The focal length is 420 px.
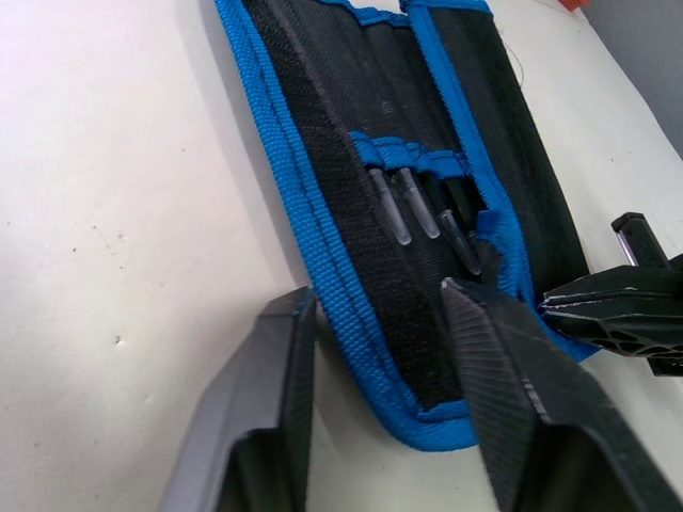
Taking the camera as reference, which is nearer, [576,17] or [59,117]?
[59,117]

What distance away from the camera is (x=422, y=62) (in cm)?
17.7

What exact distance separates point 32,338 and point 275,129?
7.6 centimetres

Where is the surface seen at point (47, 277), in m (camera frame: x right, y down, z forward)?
(-0.060, 0.005, 0.085)

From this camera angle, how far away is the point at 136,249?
97mm

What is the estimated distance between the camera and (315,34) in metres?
0.144

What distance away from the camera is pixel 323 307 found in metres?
0.104

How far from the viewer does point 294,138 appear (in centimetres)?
11.8

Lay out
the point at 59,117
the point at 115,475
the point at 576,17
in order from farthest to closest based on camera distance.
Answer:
the point at 576,17 > the point at 59,117 > the point at 115,475

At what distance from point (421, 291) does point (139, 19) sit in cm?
11.5

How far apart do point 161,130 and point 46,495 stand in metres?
0.086

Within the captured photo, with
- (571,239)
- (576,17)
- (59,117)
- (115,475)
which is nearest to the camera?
(115,475)

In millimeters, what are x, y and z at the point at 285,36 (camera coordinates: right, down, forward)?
(-17, -68, 130)

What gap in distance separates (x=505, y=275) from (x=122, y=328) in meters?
0.118

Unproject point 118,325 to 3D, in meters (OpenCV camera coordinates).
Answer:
(-0.047, 0.015, 0.088)

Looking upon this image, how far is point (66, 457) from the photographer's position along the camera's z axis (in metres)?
0.074

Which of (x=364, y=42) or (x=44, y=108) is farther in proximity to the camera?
(x=364, y=42)

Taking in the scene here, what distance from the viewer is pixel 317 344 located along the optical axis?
10.7cm

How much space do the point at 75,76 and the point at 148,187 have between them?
1.39 inches

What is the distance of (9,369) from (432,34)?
0.601 ft

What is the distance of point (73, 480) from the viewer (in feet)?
0.239

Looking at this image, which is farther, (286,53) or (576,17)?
(576,17)

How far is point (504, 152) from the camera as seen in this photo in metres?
0.173
